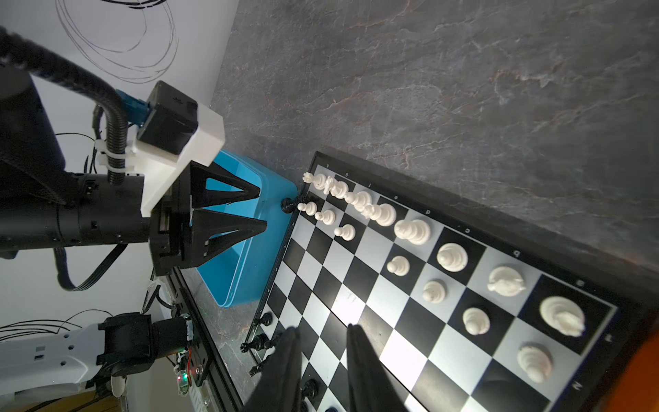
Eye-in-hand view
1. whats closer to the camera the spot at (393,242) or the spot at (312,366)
the spot at (393,242)
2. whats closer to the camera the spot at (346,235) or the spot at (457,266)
the spot at (457,266)
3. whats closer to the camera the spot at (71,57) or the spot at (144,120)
the spot at (144,120)
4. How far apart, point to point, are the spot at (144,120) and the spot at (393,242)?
0.206 metres
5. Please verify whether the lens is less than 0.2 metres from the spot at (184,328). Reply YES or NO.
NO
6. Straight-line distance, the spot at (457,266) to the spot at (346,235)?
0.101 metres
